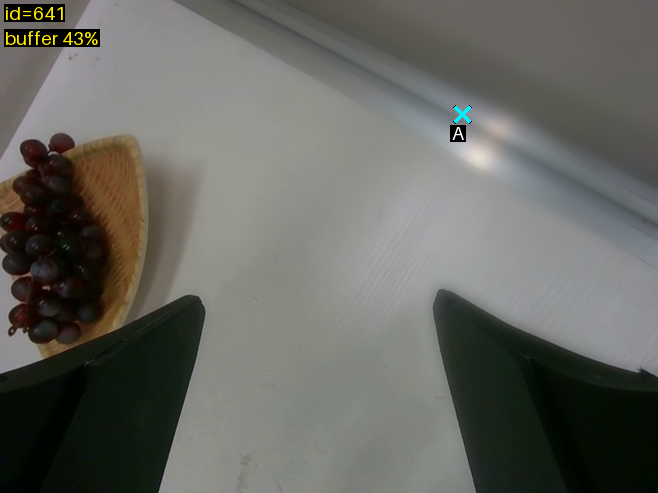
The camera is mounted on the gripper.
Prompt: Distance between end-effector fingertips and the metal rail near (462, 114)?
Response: 23.0 centimeters

